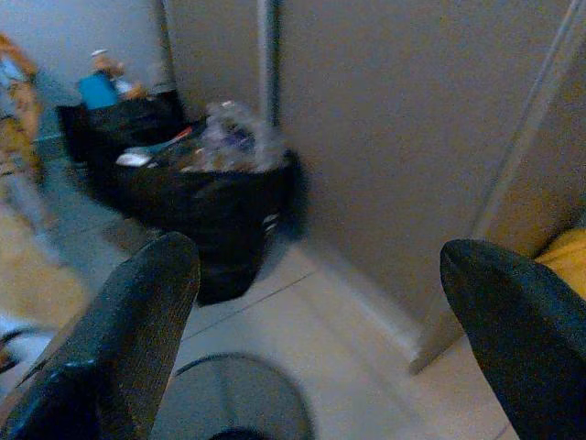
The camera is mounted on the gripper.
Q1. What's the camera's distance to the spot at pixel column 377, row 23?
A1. 638 millimetres.

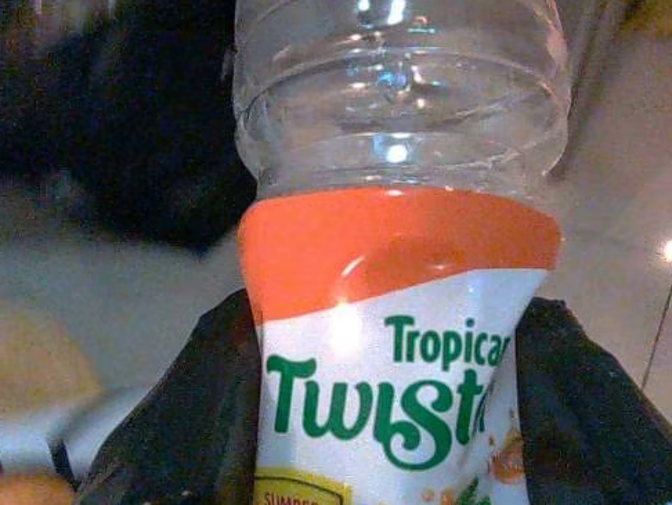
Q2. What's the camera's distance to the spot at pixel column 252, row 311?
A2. 81 millimetres.

